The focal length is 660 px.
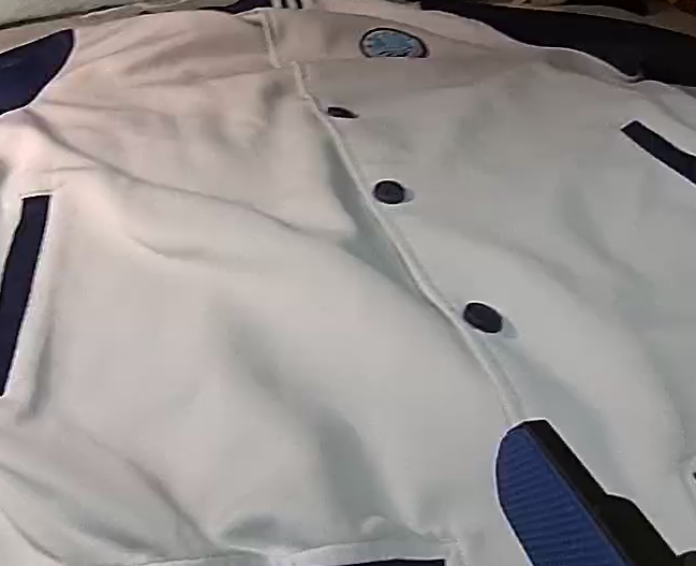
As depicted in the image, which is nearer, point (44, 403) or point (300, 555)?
point (300, 555)

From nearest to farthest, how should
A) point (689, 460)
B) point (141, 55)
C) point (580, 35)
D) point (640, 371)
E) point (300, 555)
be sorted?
point (300, 555), point (689, 460), point (640, 371), point (141, 55), point (580, 35)

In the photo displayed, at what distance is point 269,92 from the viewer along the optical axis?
474mm

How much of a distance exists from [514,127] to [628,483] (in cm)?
27.9

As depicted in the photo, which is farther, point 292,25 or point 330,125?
point 292,25

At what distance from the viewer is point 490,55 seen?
550 millimetres

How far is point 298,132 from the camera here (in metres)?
0.418

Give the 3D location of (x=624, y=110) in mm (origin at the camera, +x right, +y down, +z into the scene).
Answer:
(210, -121, 447)

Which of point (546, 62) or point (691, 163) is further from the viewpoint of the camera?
point (546, 62)

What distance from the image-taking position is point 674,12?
32.69 inches

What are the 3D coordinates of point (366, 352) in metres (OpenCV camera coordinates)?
(0.007, 0.027, 0.256)

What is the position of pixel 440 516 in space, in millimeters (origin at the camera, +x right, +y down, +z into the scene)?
(32, 75, 204)

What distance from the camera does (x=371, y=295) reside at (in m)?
0.271

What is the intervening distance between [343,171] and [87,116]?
0.677 ft

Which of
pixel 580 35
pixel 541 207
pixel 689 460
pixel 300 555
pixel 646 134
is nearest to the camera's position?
pixel 300 555

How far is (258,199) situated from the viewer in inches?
13.80

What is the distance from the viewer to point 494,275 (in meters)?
0.297

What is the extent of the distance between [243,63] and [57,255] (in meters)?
0.275

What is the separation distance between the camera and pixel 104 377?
0.239 metres

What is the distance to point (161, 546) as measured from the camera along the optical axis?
0.180 metres

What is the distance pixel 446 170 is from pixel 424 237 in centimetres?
8.1

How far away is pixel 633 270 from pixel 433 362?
0.128 meters

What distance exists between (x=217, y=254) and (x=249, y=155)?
0.110 meters
